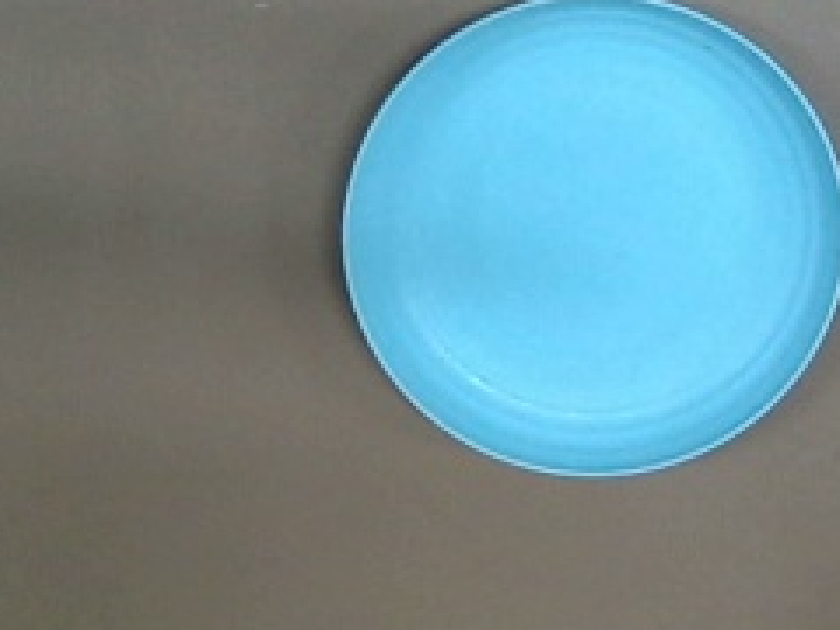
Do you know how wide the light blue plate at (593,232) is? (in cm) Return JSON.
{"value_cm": 19.9}

